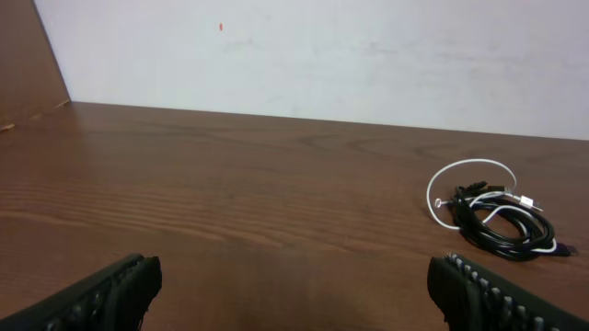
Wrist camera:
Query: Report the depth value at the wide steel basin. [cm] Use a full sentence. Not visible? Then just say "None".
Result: None
Query: Pixel (330,56) from the wooden side panel seen at (27,63), distance in cm? Use a full sentence. Not visible? Then just say "None".
Result: The wooden side panel seen at (27,63) lies at a distance from pixel (330,56) of about 58.5 cm.
Query: Give a pixel on the white wall, and its distance along the optical axis in cm. Not visible? Then just say "None".
Result: (321,55), 55.4 cm
